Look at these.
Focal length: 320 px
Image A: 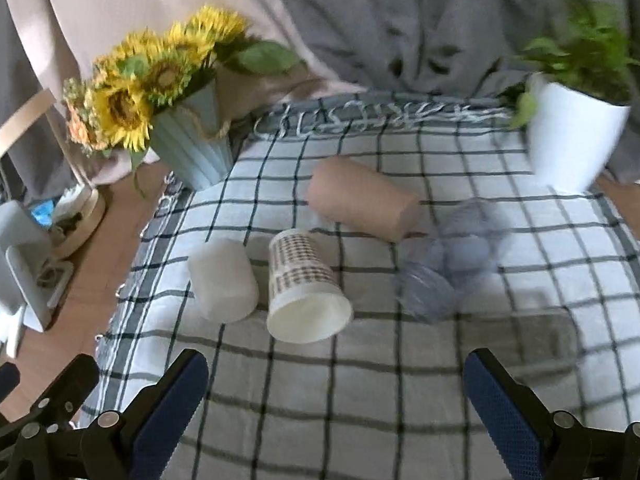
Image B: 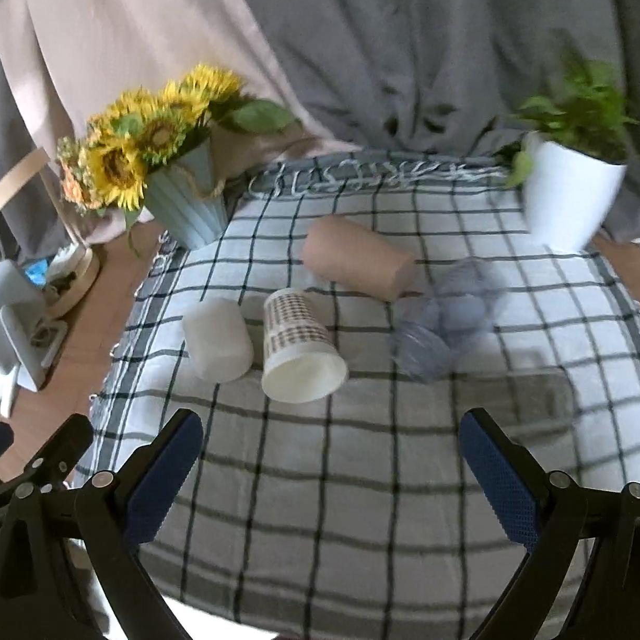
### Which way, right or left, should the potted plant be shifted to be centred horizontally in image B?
right

